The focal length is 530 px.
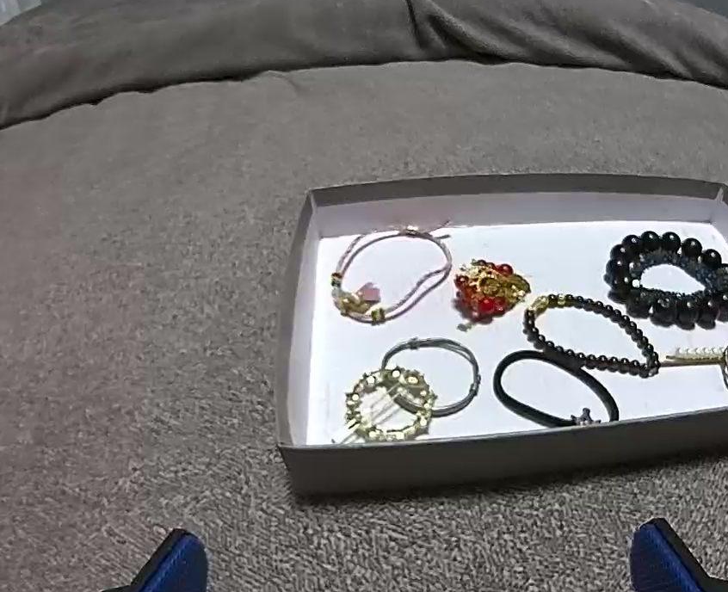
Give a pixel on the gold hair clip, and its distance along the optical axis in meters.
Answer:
(391, 405), 0.233 meters

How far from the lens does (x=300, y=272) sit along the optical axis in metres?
0.280

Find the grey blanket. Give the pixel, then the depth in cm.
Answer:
[33,349], 29.5 cm

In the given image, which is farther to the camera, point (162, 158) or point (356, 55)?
point (356, 55)

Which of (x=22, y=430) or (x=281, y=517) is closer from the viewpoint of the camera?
(x=281, y=517)

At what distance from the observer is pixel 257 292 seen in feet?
1.021

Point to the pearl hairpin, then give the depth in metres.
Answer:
(713,355), 0.234 metres

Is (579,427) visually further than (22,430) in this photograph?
No

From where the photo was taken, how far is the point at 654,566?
85 mm

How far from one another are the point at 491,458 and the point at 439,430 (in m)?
0.040

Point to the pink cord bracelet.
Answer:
(395, 272)

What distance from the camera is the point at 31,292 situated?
34.3 centimetres

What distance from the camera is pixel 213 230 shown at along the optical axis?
0.371 meters

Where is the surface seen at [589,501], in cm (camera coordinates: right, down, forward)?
(8.8, 7.9, 18.3)

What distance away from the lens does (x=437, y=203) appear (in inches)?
12.96

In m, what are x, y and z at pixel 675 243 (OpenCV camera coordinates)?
(0.194, -0.040, 0.295)

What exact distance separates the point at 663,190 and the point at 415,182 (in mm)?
171

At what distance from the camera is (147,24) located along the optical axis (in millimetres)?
687

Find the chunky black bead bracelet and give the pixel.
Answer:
(672, 280)

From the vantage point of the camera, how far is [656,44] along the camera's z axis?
1.969ft

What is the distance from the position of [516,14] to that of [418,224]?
1.535ft

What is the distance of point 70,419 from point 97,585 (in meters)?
0.102
